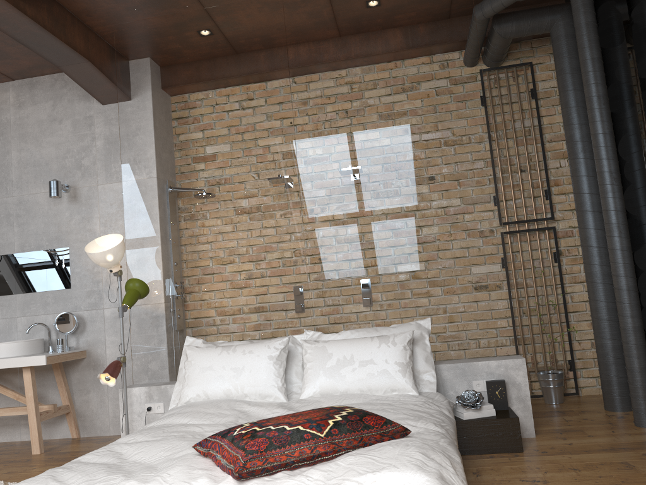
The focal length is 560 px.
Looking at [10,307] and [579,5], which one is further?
[10,307]

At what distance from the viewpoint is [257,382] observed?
3431mm

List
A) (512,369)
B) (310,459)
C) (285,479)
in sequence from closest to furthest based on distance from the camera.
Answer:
(285,479), (310,459), (512,369)

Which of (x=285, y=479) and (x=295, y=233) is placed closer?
(x=285, y=479)

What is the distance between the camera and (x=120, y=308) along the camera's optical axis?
391 centimetres

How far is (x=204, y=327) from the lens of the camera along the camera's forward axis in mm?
4177

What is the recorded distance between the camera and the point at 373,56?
4166 mm

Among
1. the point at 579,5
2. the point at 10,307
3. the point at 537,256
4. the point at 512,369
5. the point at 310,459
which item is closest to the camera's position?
the point at 310,459

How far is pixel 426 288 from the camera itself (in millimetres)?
3943

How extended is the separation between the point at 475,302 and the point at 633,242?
1.20m

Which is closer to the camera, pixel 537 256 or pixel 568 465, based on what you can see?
pixel 568 465

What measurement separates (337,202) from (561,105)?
192cm

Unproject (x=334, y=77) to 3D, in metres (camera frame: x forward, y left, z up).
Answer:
(4.20, -0.09, 1.24)

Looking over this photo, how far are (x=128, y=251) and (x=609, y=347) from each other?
366 centimetres

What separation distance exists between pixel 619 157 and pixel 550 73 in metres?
1.33

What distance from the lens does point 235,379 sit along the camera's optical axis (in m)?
3.46

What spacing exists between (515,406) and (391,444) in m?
1.81

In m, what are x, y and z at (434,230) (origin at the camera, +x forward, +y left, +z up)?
(3.97, -0.79, 0.09)

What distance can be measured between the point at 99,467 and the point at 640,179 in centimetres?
357

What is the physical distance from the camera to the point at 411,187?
4030mm

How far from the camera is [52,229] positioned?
5159mm

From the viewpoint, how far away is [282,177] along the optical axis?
4191 mm

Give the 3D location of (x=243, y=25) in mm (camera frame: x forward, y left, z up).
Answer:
(4358, 622, 1688)
